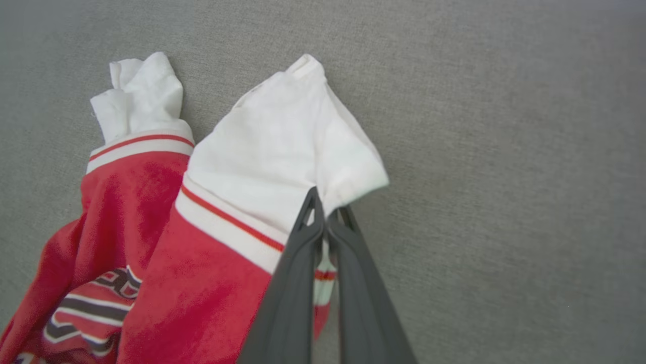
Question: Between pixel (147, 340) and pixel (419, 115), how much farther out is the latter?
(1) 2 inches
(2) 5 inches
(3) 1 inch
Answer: (1)

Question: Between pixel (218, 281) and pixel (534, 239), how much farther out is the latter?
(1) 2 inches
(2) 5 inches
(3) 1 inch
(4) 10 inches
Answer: (3)

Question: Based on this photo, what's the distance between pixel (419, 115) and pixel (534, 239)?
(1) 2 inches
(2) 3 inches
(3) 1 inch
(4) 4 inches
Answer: (4)

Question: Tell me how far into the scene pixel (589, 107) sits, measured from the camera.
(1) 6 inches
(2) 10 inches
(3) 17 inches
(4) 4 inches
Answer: (1)

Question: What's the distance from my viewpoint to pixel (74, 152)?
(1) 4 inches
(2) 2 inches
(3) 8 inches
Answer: (3)

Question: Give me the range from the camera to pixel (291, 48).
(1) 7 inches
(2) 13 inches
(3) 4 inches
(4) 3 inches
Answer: (1)

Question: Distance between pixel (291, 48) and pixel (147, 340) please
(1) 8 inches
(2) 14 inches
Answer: (1)

